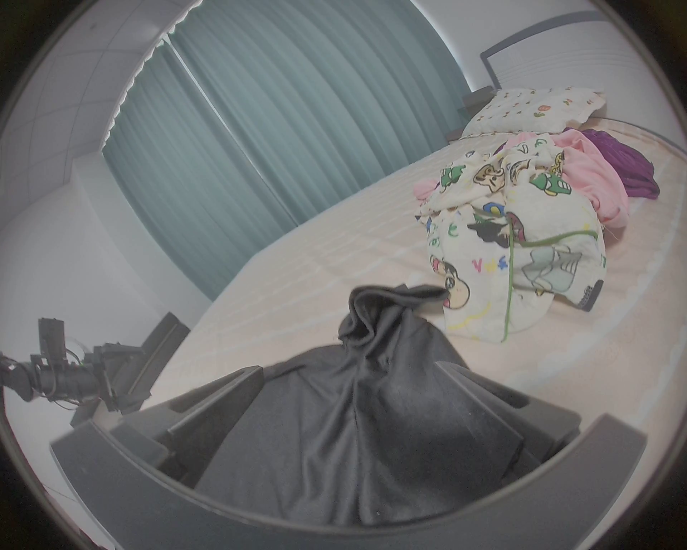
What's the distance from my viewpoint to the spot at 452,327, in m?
0.145 metres
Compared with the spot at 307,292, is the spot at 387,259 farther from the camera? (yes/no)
No
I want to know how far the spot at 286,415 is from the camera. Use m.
0.160 metres
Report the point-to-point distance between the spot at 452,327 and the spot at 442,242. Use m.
0.087 metres
